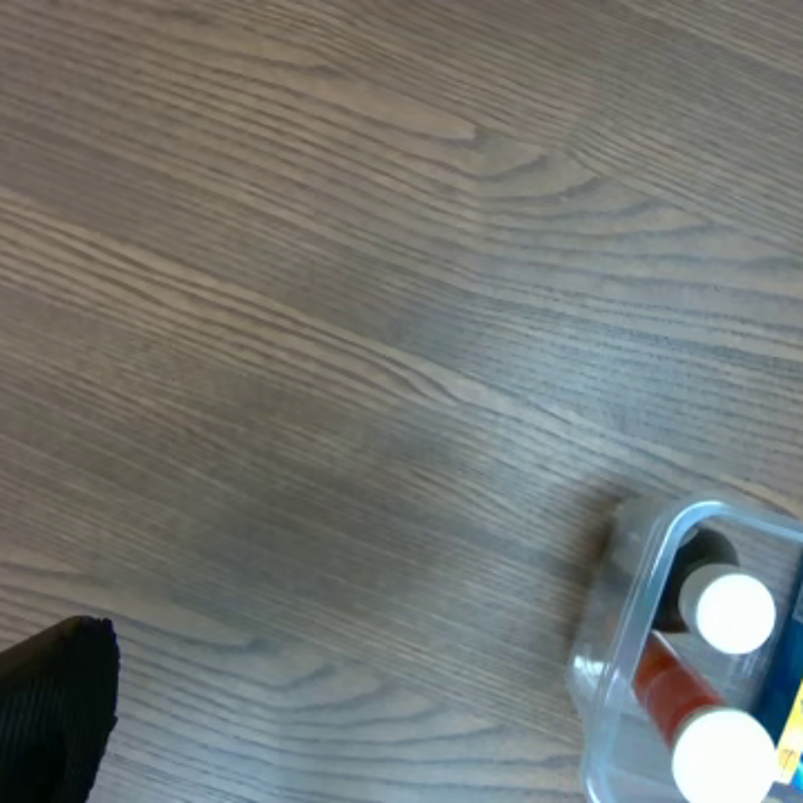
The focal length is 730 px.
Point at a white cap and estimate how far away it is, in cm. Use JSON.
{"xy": [721, 750], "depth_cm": 23.7}
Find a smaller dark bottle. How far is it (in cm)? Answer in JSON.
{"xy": [717, 603], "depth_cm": 26.1}
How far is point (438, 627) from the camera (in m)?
0.370
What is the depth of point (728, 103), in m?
0.379
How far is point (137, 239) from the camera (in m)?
0.360
